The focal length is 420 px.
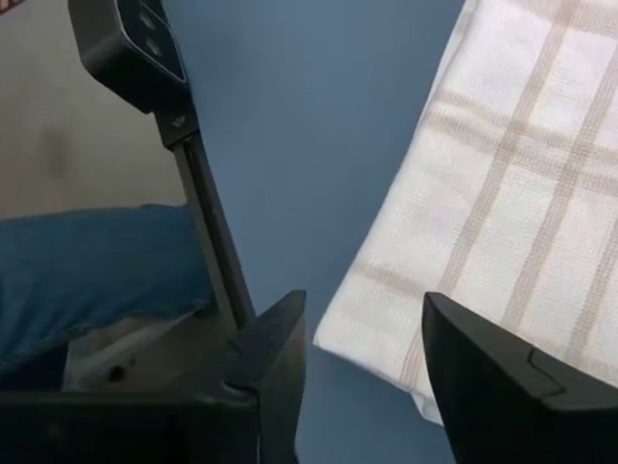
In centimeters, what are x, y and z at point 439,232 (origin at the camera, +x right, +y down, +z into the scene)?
(5.2, 0.0, 16.5)

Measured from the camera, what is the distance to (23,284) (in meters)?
0.536

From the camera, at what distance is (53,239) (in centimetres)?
56.6

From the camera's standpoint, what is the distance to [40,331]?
1.819ft

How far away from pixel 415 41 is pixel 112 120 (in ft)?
4.288

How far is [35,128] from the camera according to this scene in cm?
140.9

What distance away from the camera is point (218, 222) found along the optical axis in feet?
0.708

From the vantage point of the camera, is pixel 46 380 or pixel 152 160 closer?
pixel 46 380

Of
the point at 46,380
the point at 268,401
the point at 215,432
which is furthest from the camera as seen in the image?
the point at 46,380

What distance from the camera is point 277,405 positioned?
6.9 cm

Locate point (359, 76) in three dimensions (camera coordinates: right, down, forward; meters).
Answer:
(0.025, -0.077, 0.206)

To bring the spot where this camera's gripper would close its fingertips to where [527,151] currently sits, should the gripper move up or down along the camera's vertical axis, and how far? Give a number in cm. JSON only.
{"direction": "up", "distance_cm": 5.2}

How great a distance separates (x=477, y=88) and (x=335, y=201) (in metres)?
0.079

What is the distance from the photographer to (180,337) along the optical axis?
112.3cm

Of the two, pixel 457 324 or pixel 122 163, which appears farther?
pixel 122 163

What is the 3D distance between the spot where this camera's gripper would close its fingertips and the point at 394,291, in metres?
0.059

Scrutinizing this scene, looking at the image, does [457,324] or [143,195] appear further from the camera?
[143,195]

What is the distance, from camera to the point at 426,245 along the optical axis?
165 mm

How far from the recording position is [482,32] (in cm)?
18.1

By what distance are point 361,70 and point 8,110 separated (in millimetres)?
1683

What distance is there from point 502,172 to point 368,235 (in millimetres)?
60

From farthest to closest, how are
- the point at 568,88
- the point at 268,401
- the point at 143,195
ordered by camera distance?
the point at 143,195, the point at 568,88, the point at 268,401

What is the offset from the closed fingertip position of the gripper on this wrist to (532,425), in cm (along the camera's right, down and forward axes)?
(1.6, 0.9, -5.1)

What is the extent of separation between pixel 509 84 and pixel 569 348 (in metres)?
0.109

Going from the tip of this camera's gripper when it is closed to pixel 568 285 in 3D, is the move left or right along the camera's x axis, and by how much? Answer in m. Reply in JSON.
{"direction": "right", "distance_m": 0.080}

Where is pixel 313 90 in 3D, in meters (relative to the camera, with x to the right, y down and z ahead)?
(0.002, -0.071, 0.212)

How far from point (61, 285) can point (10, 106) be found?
4.145 ft
